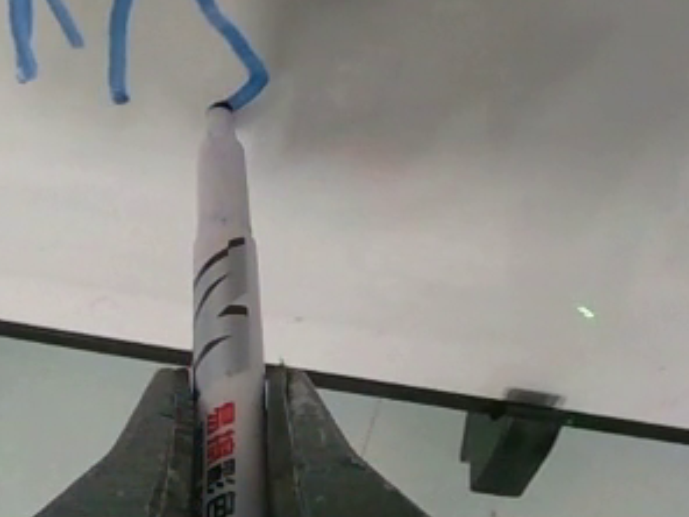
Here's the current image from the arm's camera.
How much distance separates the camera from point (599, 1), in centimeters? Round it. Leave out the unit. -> 15
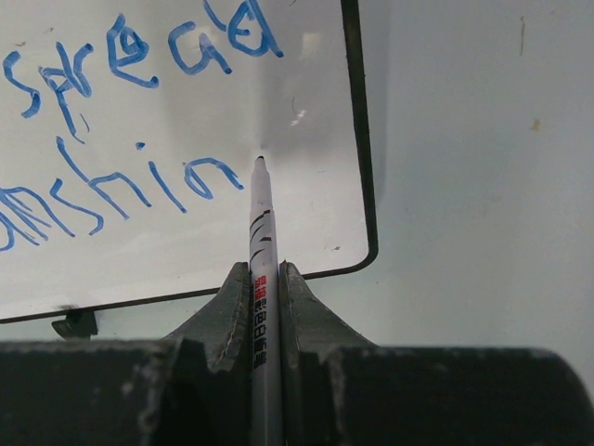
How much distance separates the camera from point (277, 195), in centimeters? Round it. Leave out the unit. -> 20
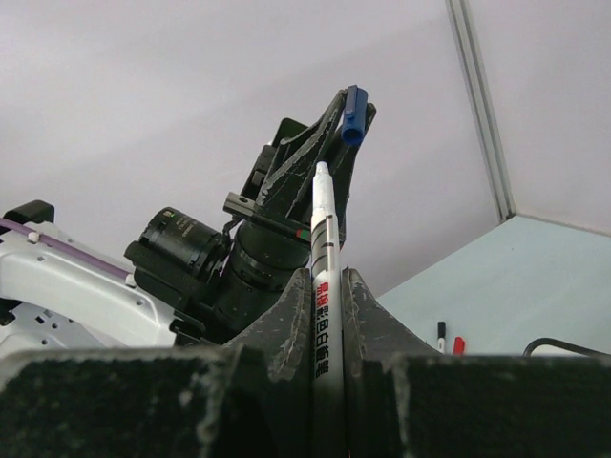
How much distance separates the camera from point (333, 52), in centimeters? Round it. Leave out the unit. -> 75
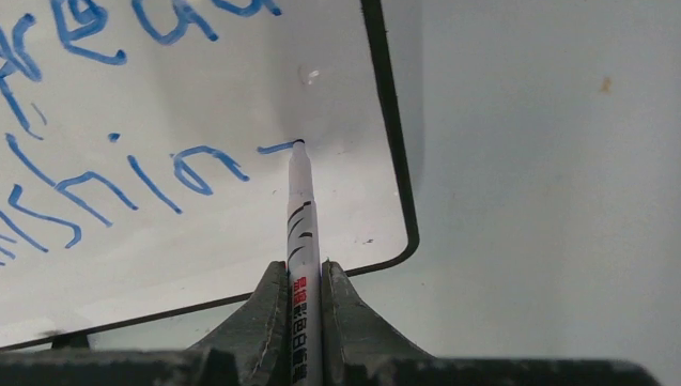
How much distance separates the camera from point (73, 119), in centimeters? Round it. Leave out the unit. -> 15
